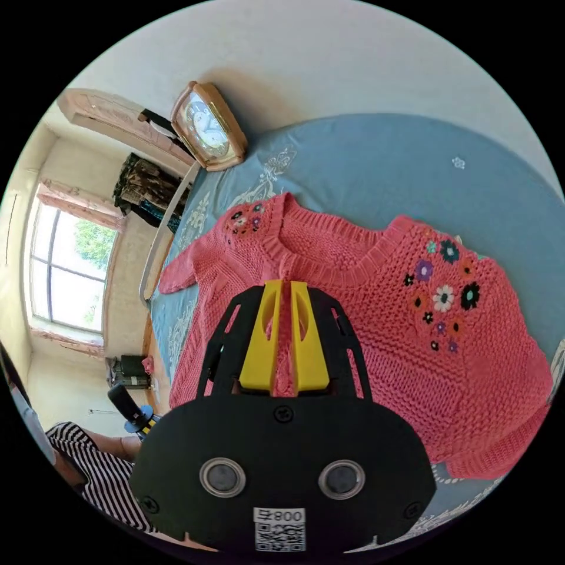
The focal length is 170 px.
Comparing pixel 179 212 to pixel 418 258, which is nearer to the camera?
pixel 418 258

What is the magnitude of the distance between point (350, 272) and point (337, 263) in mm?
25

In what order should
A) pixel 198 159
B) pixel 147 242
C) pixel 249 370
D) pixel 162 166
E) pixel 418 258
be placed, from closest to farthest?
1. pixel 249 370
2. pixel 418 258
3. pixel 198 159
4. pixel 162 166
5. pixel 147 242

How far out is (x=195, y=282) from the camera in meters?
0.461

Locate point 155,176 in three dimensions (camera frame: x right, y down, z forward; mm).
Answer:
(-1441, -1230, 1246)

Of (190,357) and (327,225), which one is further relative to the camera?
(190,357)

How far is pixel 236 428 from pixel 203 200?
0.773 metres

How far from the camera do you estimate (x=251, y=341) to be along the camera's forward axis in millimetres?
75

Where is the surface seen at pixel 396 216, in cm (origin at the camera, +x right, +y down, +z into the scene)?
(14.8, -9.3, 17.7)

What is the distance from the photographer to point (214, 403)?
0.046 metres

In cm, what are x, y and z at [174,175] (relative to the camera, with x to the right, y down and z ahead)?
(-130.1, -132.1, 141.4)

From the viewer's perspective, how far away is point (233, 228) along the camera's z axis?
31.6 centimetres

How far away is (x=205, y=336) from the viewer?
309 millimetres

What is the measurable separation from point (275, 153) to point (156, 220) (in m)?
2.357

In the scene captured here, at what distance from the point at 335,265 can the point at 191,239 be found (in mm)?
590

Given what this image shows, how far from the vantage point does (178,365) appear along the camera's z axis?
416 millimetres

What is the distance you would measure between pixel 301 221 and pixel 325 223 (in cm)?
4.7

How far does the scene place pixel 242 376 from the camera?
61 mm

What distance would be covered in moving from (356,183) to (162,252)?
10.306 ft

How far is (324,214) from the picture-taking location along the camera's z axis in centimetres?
23.4

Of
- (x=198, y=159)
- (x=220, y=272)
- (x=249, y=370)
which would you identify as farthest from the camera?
(x=198, y=159)

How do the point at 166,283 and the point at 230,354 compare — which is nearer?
the point at 230,354

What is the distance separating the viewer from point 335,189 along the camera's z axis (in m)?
0.242
